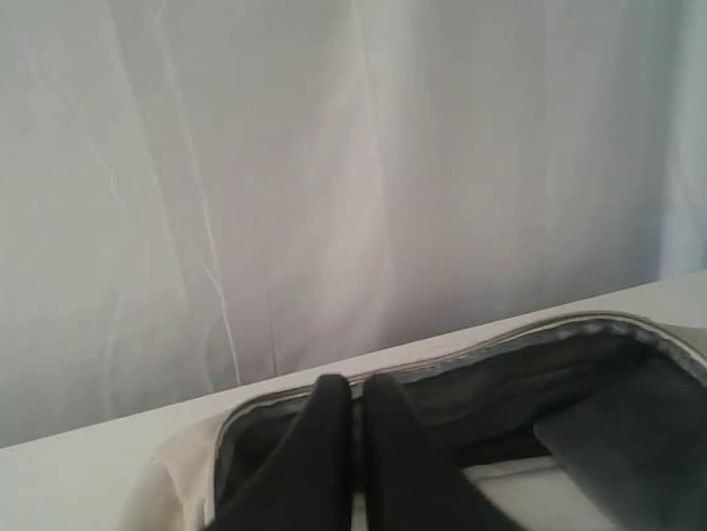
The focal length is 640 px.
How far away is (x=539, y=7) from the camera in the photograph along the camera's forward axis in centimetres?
74.3

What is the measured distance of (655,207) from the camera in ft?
2.985

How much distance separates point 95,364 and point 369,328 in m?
0.336

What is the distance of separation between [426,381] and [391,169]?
39.8 cm

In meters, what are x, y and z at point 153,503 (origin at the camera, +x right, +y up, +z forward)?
(-0.115, -0.136, 0.371)

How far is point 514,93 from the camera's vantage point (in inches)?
30.45

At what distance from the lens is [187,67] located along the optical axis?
65.3 cm

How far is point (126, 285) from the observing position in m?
0.719

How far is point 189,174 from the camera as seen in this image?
27.35 inches

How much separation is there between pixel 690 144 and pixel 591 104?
18.0cm

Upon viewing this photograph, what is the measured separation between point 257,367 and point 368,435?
732 mm

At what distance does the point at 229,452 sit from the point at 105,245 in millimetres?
392

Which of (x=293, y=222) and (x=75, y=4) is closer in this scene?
(x=75, y=4)

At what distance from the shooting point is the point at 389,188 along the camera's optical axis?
0.772 metres

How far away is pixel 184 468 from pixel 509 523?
34.0 centimetres

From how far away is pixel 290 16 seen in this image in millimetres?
666

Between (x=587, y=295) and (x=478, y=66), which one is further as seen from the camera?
(x=587, y=295)

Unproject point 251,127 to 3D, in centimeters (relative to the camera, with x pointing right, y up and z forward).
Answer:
(-11.2, 15.2, 69.7)

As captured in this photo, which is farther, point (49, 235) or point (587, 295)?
point (587, 295)

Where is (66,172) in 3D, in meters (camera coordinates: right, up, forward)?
(-0.295, 0.095, 0.655)

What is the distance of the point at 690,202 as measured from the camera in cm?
92.4
